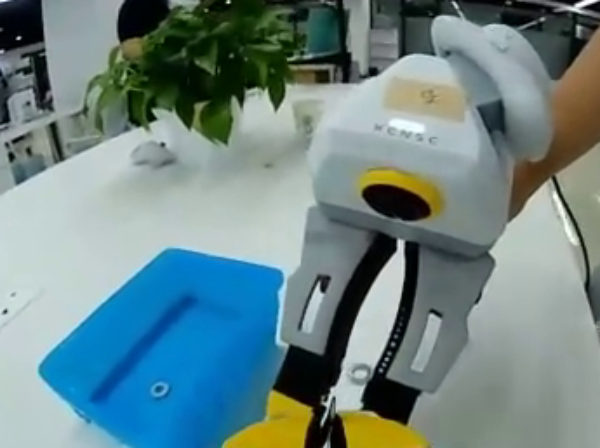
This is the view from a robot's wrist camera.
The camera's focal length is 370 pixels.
Is the potted plant at 202,58 more remote from the camera than pixel 593,186? -> No.
Which one is farther, camera-wise: pixel 26,79 or pixel 258,389? Use a full sentence. -> Of pixel 26,79 and pixel 258,389, the one with the larger depth is pixel 26,79.
Which is at a greater distance from the camera, pixel 506,73 or pixel 40,113? Use a full sentence. -> In terms of distance to the camera, between pixel 506,73 and pixel 40,113 the larger belongs to pixel 40,113.
Depth estimate for pixel 395,46, please. Use centimeters. Use a full sentence. -> From the lens, pixel 395,46 is about 560 cm away.
If you stretched a string from pixel 593,186 straight to the potted plant at 202,58, how long would it be (centimeters)? Use a full sentence. -> The estimated distance from the potted plant at 202,58 to pixel 593,186 is 321 cm.
